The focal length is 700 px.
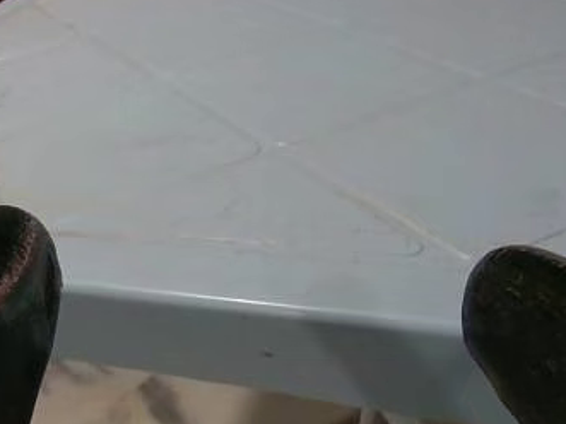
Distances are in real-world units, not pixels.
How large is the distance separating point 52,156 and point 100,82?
83mm

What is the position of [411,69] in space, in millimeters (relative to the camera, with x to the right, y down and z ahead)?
(64, -72, 363)

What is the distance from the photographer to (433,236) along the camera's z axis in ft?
0.805

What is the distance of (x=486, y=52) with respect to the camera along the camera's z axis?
1.216 feet

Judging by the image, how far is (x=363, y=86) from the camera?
13.86 inches

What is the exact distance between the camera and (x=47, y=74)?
1.380ft

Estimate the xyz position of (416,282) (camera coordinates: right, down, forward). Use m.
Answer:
(0.042, 0.023, 0.227)

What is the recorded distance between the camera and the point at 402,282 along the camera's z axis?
0.227 metres

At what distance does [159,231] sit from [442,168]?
0.114 meters

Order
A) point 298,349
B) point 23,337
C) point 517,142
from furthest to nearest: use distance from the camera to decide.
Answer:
point 517,142 → point 298,349 → point 23,337

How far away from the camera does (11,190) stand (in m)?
0.307

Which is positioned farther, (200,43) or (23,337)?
(200,43)

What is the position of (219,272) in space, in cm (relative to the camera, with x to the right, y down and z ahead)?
(-2.2, 2.1, 24.2)

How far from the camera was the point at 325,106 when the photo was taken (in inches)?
13.32

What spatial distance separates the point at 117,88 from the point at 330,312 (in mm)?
224

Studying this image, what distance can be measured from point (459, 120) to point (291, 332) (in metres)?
0.138

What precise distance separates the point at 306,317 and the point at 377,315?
0.87 inches

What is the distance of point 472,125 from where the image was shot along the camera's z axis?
1.011 ft

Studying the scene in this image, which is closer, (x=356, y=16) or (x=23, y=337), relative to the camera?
(x=23, y=337)

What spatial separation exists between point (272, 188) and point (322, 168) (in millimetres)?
24

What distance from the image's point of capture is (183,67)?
1.317 feet

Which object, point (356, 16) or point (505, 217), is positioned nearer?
point (505, 217)

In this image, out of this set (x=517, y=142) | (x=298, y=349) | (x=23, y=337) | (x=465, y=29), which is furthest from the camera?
(x=465, y=29)
